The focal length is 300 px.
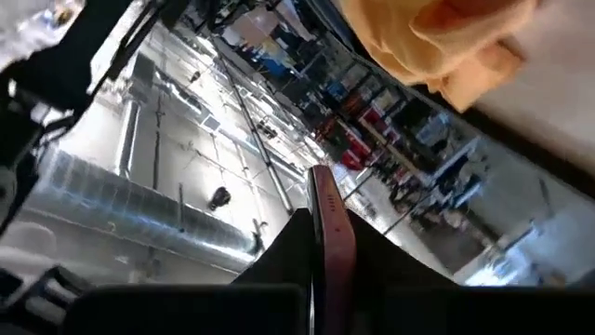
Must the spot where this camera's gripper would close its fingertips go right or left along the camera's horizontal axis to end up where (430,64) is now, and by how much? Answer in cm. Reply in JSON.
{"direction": "right", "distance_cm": 9.9}

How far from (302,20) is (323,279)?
252.6 cm

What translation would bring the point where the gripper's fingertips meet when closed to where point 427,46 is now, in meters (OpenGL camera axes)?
(0.095, 0.120, -0.136)

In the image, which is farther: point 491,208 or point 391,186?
point 391,186

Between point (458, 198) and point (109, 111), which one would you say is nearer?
point (109, 111)

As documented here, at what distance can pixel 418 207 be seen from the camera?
4.546 m

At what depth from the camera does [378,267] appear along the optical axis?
0.065 metres

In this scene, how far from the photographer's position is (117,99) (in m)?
3.804

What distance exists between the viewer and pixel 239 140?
535.5 centimetres

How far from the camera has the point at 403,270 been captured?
0.207ft

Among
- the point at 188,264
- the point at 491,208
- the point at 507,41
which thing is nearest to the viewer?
the point at 507,41

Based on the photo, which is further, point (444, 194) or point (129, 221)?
point (444, 194)

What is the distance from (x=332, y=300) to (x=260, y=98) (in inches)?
213.59

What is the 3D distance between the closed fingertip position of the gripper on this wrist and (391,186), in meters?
4.886

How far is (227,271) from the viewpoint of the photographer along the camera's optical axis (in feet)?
11.751

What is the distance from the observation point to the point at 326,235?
3.09 inches

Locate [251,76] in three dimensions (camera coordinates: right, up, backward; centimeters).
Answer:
(-81.8, 159.0, -513.2)

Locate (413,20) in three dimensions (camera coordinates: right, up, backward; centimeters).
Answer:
(8.8, 11.6, -23.2)

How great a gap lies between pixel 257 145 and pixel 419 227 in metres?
3.038

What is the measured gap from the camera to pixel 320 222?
85 millimetres

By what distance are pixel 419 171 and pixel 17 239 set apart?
4303 millimetres

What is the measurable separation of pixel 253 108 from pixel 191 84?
3.546ft

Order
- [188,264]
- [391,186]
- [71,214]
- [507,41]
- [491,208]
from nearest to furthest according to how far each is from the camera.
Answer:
[507,41]
[71,214]
[188,264]
[491,208]
[391,186]

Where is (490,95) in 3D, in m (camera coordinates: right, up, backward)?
(0.216, 0.084, -0.338)

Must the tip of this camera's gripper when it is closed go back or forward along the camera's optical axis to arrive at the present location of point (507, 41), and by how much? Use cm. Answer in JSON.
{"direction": "forward", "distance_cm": 12.5}

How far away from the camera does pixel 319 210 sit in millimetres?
90

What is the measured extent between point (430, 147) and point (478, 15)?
175.39 inches
